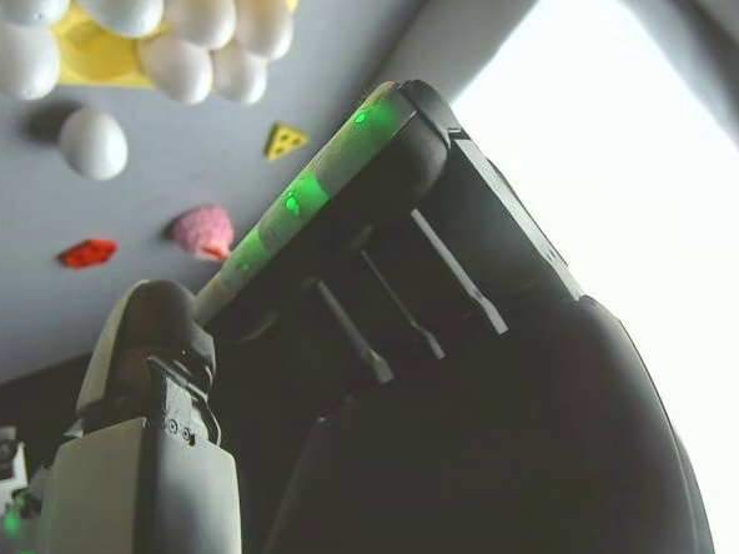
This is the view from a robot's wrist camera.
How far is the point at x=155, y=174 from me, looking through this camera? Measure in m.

The camera is 0.343 meters from the point at x=155, y=174.

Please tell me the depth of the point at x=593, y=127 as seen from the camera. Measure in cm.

I'd estimate 31.9 centimeters.

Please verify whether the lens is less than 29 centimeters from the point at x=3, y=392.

no

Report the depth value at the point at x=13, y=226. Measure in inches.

Its depth is about 12.0 inches.

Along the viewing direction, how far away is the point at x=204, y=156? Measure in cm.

It's 35.7 centimeters away.

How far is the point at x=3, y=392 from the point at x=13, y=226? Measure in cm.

Around 35.8 centimeters, point to point.

